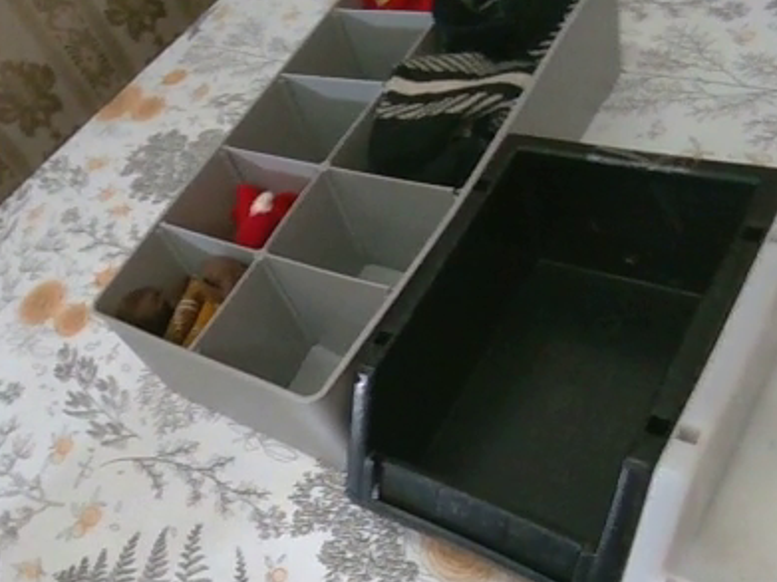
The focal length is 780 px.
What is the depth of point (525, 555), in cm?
30.0
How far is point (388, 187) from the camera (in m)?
0.380
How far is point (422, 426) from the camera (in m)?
0.369
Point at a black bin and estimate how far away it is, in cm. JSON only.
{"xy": [531, 370], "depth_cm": 37.8}
